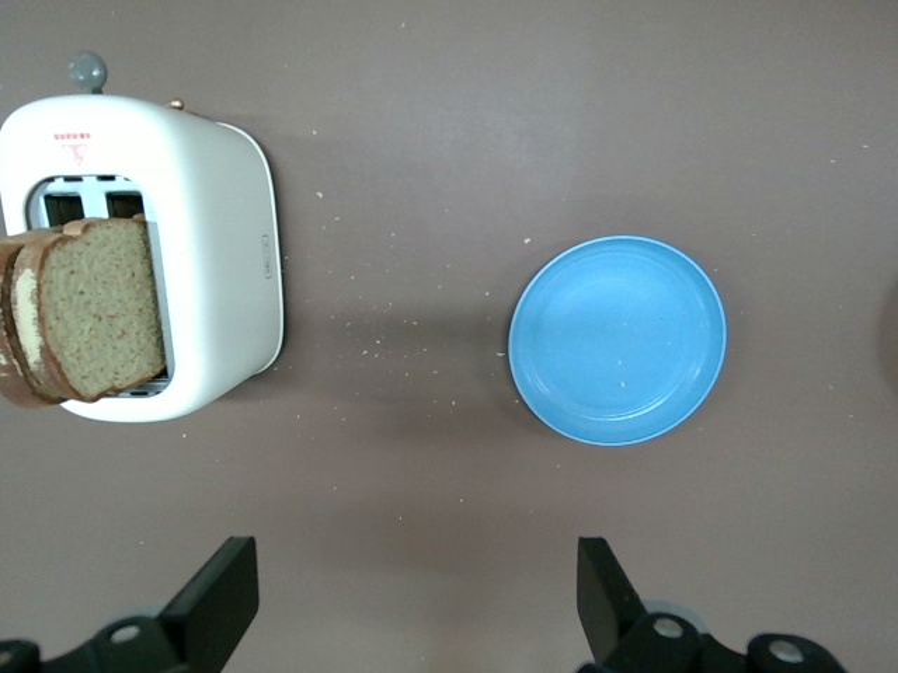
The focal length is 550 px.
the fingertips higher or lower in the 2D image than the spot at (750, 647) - Higher
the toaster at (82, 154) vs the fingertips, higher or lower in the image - Higher
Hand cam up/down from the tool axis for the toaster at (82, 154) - Up
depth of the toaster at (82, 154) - 34.1 cm
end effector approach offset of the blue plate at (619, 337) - 35.6 cm
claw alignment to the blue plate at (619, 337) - Right by 16.7 cm; up by 3.7 cm
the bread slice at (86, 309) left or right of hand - Left
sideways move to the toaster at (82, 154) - Left by 22.6 cm
